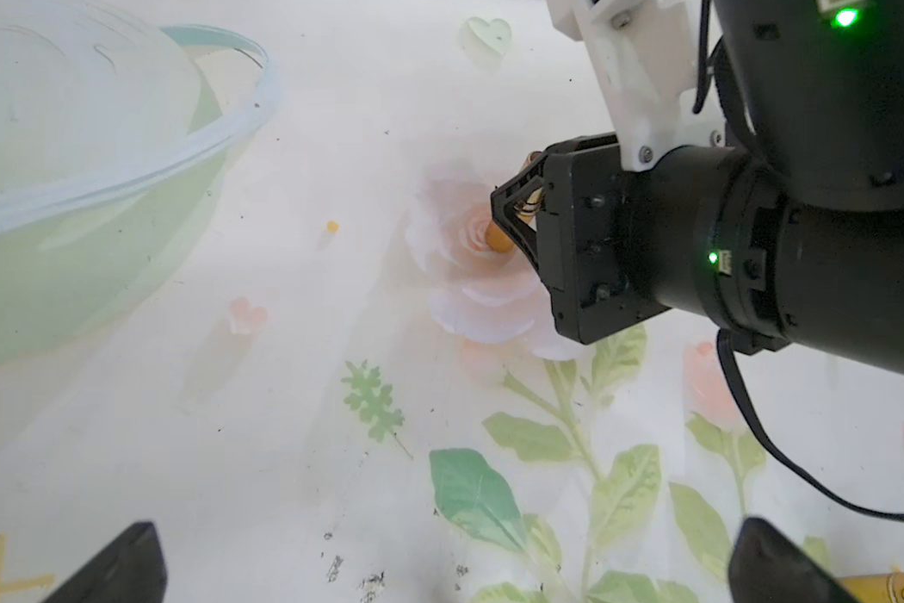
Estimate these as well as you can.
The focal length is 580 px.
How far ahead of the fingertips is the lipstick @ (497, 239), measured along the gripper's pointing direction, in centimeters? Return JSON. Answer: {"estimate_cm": 22.4}
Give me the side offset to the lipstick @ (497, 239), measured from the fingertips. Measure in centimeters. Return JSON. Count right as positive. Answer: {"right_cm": 2.3}
